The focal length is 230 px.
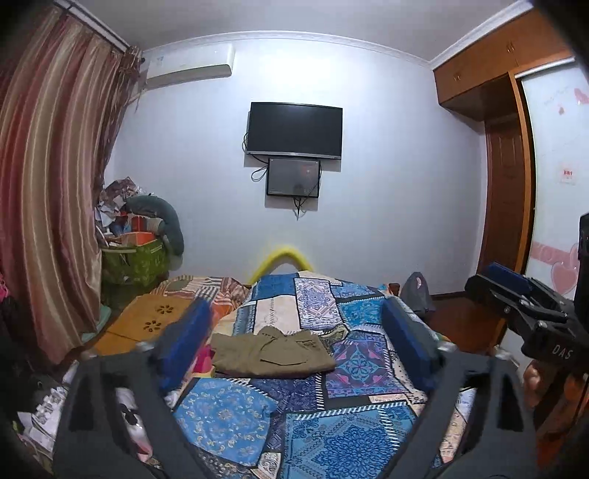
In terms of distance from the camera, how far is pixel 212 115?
1.595 meters

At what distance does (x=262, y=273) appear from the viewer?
1834mm

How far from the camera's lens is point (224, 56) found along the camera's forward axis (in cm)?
136.3

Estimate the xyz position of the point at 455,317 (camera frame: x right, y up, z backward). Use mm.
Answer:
(1515, -763, -1659)

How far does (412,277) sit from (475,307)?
0.930 metres

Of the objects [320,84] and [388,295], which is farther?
[320,84]

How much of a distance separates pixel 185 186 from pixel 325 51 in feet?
5.671

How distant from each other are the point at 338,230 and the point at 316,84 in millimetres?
1273

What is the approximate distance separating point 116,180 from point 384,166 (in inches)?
93.83

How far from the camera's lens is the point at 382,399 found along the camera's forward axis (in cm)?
36.5

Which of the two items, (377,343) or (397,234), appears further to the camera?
(397,234)

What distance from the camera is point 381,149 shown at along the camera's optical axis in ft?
5.657

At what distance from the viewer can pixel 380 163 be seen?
1.749 metres

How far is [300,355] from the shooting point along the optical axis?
543 millimetres

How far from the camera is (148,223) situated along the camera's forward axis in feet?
4.945

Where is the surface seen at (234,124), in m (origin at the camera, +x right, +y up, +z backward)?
(-0.494, 0.911, -1.624)

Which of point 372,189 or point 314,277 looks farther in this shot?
point 372,189
